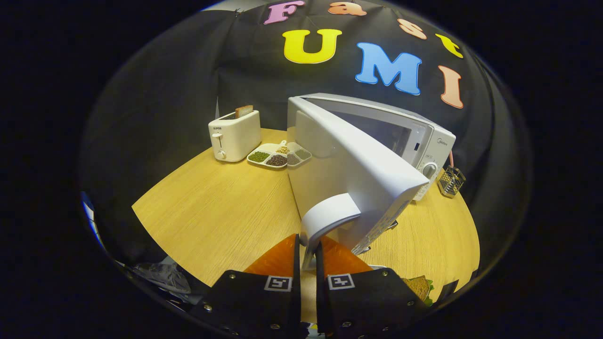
- Of the two, pixel (258, 70) and pixel (191, 216), which one is farther back?
- pixel (258, 70)
- Does pixel (246, 84) sit beyond the 30 cm mark from the camera?
- yes
- Pixel (252, 251) or pixel (319, 213): which one is nearer the camera?
- pixel (319, 213)
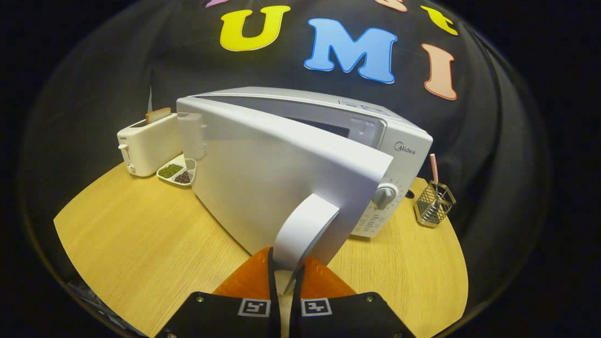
- Of the two, pixel (174, 252) and pixel (271, 293), which one is farther back?
- pixel (174, 252)
- Does pixel (306, 306) sit beyond the 10 cm mark from the camera?
- no
- Pixel (223, 289) or pixel (192, 280): which one is nearer the camera?
- pixel (223, 289)
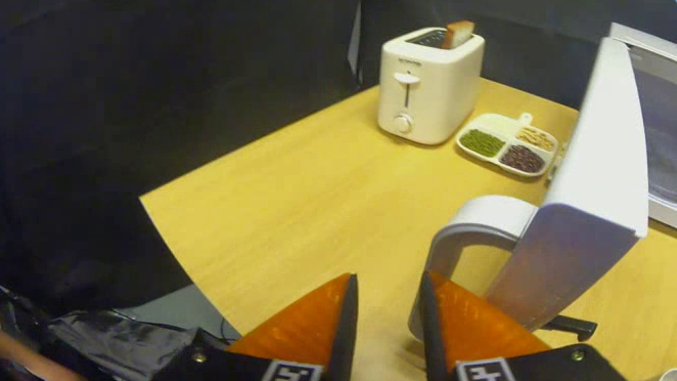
- Of the two, pixel (486, 152) and pixel (604, 323), which one is farther back?
- pixel (486, 152)
- Does pixel (544, 235) sit beyond the 4 cm mark from the camera?
- yes
- Pixel (169, 305) or pixel (110, 151): which one is nearer the camera?
- pixel (110, 151)
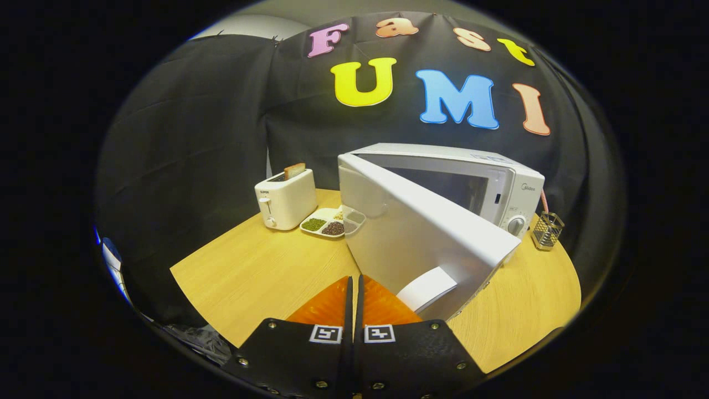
- Of the two, pixel (216, 255) and pixel (363, 140), which one is farther back?
- pixel (363, 140)
- Does pixel (222, 112) sit beyond the 36 cm mark from the camera?
- yes
- Pixel (257, 277) or pixel (491, 114): which one is nearer the camera?
- pixel (257, 277)
